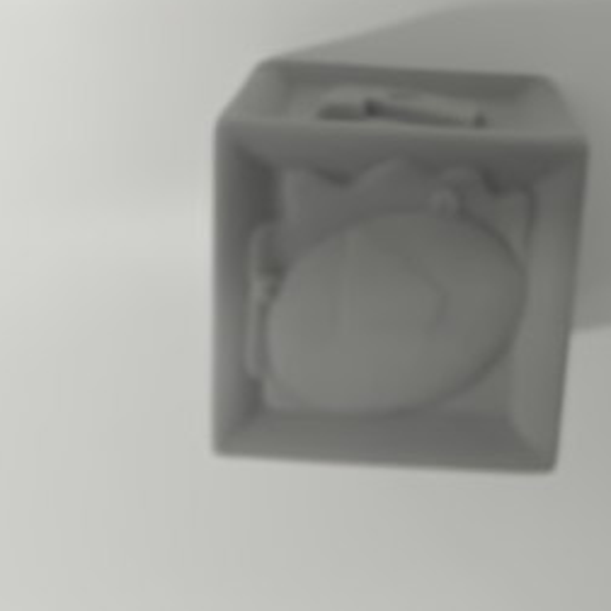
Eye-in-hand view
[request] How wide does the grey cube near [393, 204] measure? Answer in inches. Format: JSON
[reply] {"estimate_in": 2.1}
